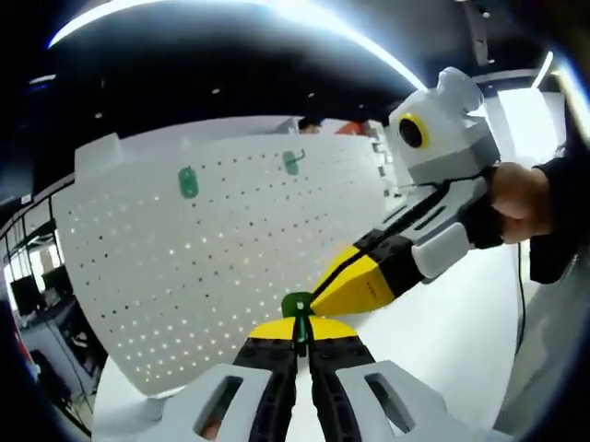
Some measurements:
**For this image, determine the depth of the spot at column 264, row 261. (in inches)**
12.1

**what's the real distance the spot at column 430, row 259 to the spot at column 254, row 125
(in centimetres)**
325.9

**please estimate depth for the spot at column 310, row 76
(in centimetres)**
224.5

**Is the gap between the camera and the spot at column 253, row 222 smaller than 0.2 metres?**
No.

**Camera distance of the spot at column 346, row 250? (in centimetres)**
14.1

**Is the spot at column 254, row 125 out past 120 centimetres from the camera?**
Yes.

